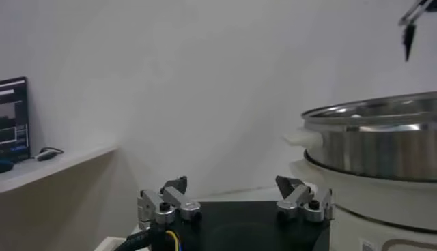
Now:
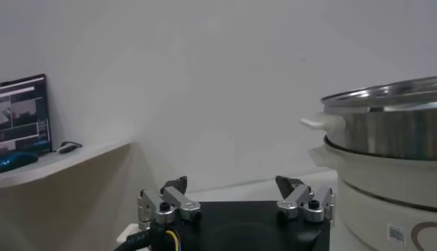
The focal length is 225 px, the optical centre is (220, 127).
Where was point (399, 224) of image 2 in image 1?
[371, 240]
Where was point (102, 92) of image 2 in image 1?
[86, 97]
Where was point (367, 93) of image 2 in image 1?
[347, 107]
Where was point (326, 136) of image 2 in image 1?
[306, 151]
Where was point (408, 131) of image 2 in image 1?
[380, 151]
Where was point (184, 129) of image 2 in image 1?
[169, 137]
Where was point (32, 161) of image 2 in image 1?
[8, 169]
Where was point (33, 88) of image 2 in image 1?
[13, 91]
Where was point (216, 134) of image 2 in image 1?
[201, 141]
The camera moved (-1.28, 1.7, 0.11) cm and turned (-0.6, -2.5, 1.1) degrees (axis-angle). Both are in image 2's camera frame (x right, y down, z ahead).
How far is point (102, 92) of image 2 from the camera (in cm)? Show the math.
In image 1: (86, 97)
Lens distortion: small
Without the rotation = (86, 97) rotated by (0.6, 2.5, -1.1) degrees = (98, 98)
Parallax in y = 98 - 92 = 6 px, too small to triangulate
Depth by eye: about 67.4 cm
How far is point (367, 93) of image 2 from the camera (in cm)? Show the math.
In image 1: (347, 107)
Lens distortion: small
Without the rotation = (347, 107) rotated by (0.6, 2.5, -1.1) degrees = (360, 101)
Parallax in y = 101 - 93 = 8 px, too small to triangulate
Depth by eye: about 44.7 cm
